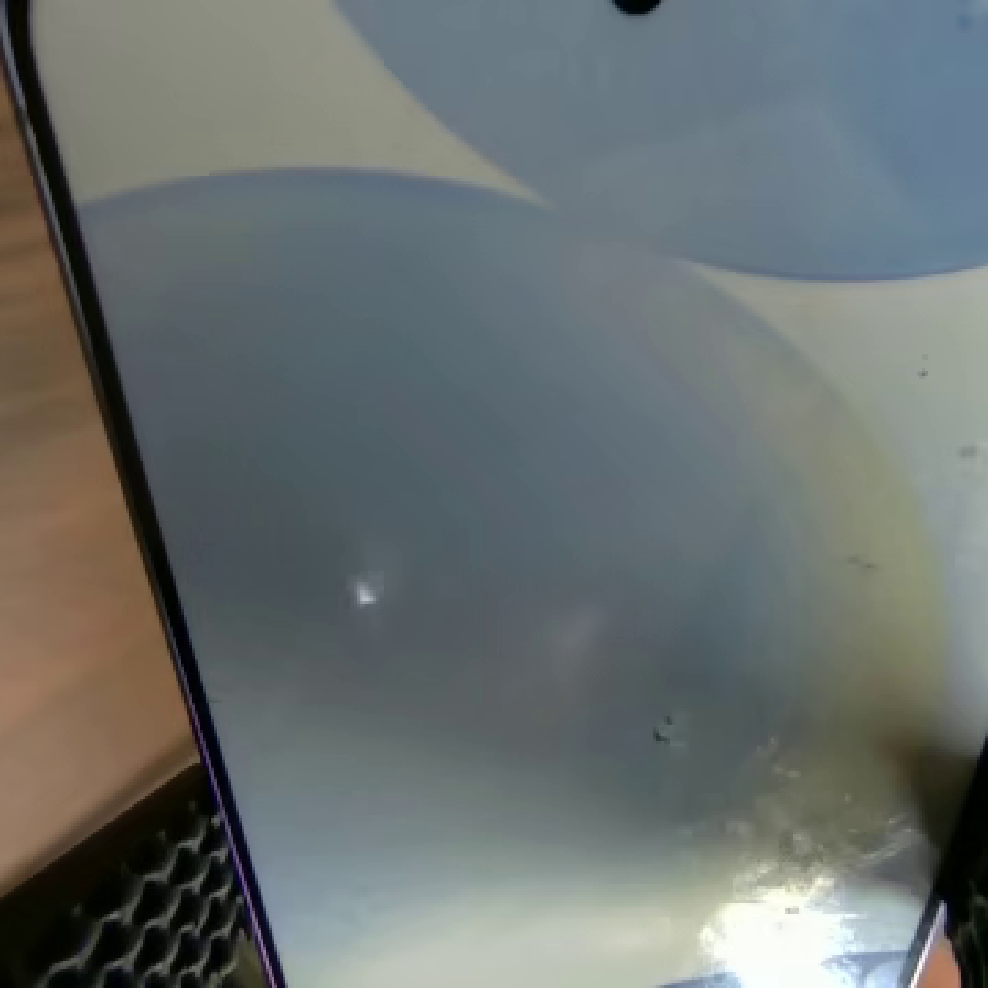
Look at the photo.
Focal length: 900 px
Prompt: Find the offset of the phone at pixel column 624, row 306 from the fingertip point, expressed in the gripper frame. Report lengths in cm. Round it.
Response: Right by 1 cm, up by 6 cm, back by 1 cm

